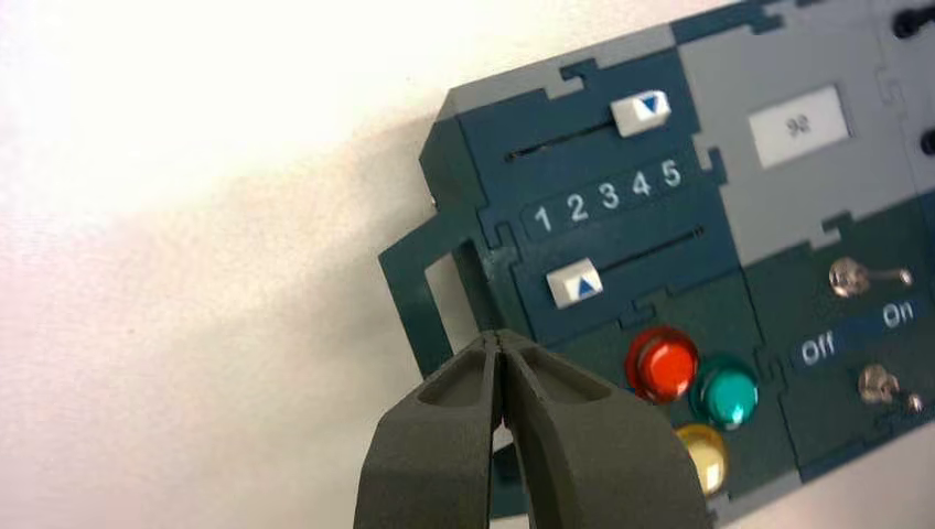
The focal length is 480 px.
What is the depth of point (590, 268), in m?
0.192
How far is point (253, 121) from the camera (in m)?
0.254
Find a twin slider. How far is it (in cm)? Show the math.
Position in the image: (640, 114)
Edges: (615, 121), (668, 103)
Apparent size = sqrt((668 - 615)^2 + (121 - 103)^2) = 56 px
Actual size: about 2.1 cm
Depth = focal length * actual size / apparent size = 480 * 2.1 / 56 = 18.0 cm
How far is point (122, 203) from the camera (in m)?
0.245
